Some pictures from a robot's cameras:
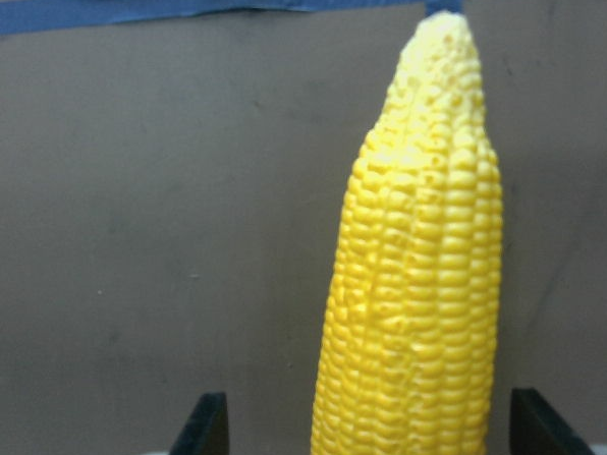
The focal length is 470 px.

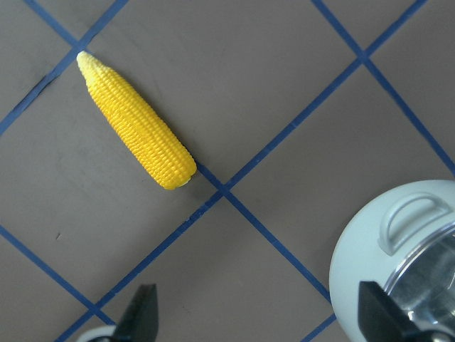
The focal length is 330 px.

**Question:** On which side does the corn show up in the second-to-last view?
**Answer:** right

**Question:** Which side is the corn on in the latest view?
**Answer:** left

